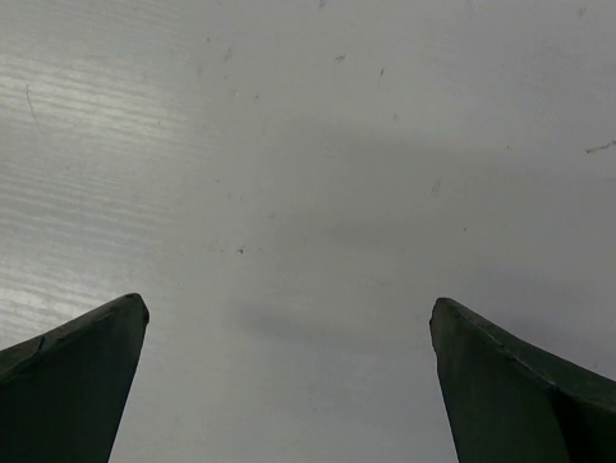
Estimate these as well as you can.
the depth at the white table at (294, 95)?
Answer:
about 229 mm
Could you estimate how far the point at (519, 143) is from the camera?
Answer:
about 236 mm
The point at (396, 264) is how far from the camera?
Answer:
about 236 mm
